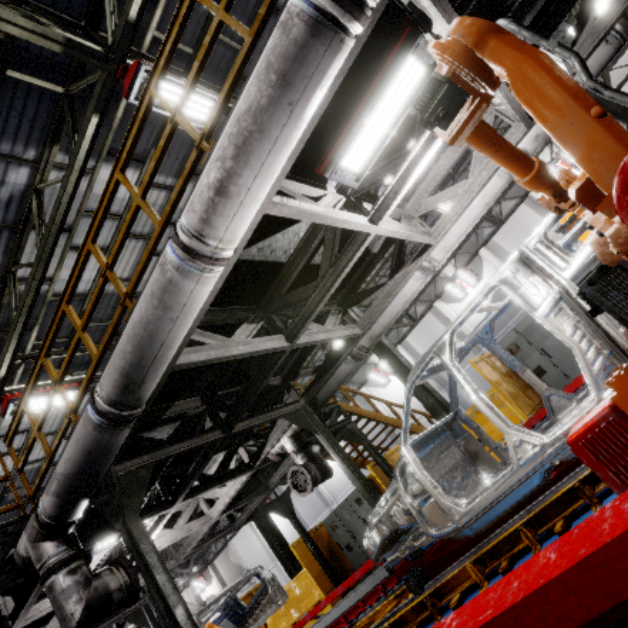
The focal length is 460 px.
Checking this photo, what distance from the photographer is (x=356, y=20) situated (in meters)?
2.83

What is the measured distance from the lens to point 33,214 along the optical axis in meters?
8.71

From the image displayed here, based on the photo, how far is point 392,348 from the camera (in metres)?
12.7

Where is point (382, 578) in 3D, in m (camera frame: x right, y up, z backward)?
(1.28, -4.92, -8.55)

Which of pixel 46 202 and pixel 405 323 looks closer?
pixel 46 202

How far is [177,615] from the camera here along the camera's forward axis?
190 inches

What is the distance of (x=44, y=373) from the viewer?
1227 cm

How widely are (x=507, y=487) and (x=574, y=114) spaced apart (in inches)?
120

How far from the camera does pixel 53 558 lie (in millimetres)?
5411

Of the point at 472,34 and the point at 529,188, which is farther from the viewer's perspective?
the point at 529,188

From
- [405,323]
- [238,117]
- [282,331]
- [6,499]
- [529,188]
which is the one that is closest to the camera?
[529,188]

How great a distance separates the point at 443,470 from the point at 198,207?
156 inches

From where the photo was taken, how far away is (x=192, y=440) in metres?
6.76

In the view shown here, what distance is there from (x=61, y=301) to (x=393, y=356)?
339 inches

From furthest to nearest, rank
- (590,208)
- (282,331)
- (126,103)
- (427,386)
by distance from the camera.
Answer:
(427,386)
(126,103)
(282,331)
(590,208)

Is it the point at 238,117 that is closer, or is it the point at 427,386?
the point at 238,117

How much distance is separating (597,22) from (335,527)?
13903mm

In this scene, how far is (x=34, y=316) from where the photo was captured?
10.7 metres

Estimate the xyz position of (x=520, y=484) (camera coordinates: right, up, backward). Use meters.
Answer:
(1.77, -1.45, -3.88)

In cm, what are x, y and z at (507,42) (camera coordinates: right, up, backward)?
(86, 121, -198)

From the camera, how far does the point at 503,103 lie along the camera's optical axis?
5559 millimetres

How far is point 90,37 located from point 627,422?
844 centimetres

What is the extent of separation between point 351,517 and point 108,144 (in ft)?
39.4
